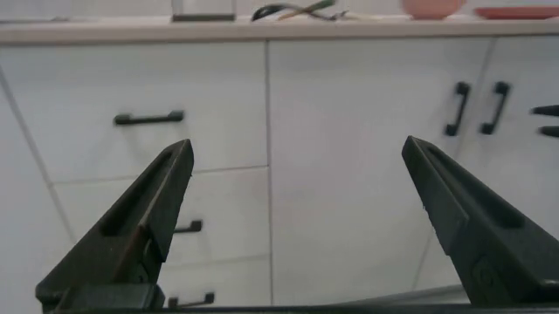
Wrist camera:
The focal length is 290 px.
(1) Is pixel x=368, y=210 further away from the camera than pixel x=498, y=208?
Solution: yes
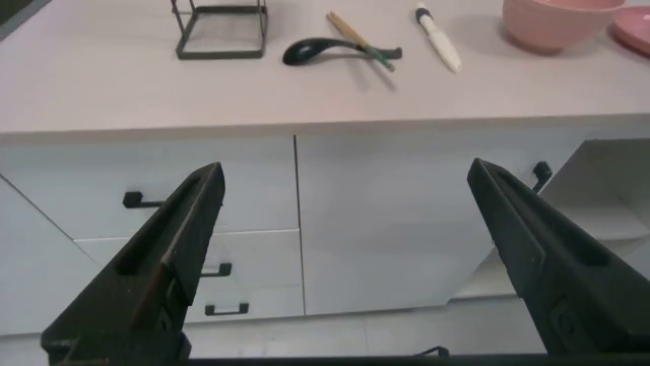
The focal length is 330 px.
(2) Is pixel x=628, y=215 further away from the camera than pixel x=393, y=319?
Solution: no
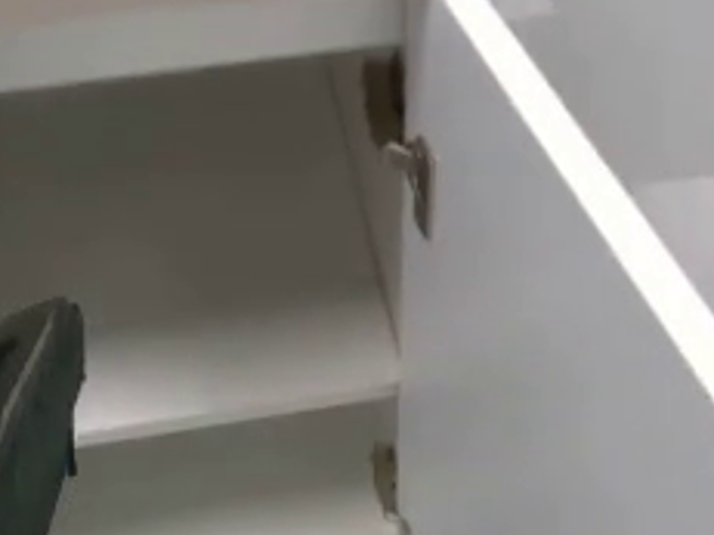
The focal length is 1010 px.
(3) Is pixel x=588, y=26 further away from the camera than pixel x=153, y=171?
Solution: yes
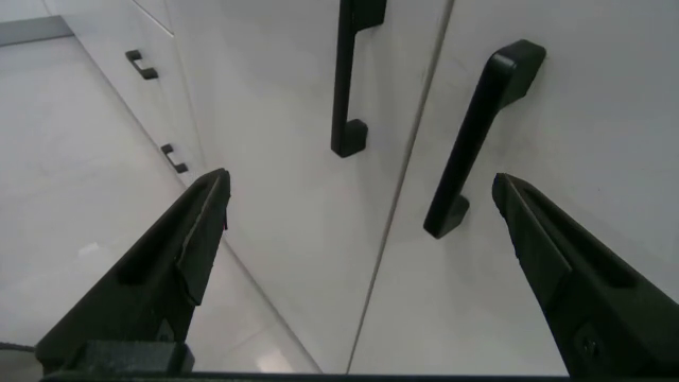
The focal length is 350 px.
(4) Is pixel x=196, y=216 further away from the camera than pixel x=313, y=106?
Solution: no
